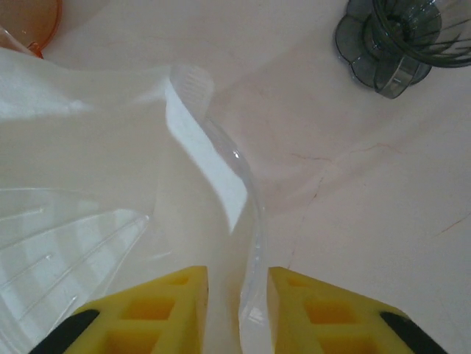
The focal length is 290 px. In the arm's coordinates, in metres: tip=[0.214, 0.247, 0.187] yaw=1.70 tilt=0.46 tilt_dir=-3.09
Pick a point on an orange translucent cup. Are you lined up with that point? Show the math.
Orange translucent cup: at (29, 18)
Spot straight below the gripper: (229, 211)
Gap right in the image ≈ -0.177 m
Gap up in the image ≈ 0.168 m
Image right, in the arm's axes = (cos(yaw), sin(yaw)) = (cos(1.70), sin(1.70)) = (-0.129, 0.992)
Image up, in the arm's axes = (-sin(yaw), cos(yaw)) = (-0.992, -0.129)
Move = gap right × image right + gap up × image up = -0.177 × (-0.129, 0.992) + 0.168 × (-0.992, -0.129) = (-0.144, -0.197) m
New position = tip + move = (0.214, 0.247) + (-0.144, -0.197) = (0.070, 0.050) m
Distance to move = √((-0.144)² + (-0.197)²) = 0.244 m
Lined up (within 0.02 m)? 0.244 ≥ 0.02, so no
